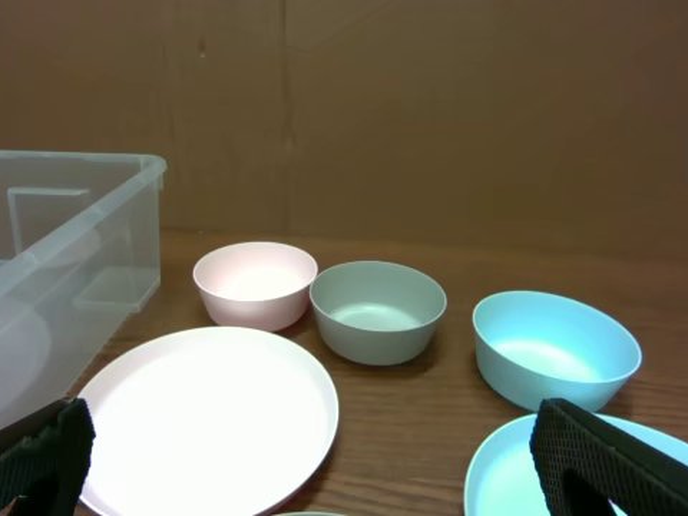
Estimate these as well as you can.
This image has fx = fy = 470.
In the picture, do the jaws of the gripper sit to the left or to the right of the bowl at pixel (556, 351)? left
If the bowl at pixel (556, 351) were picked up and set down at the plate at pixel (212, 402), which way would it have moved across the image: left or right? left
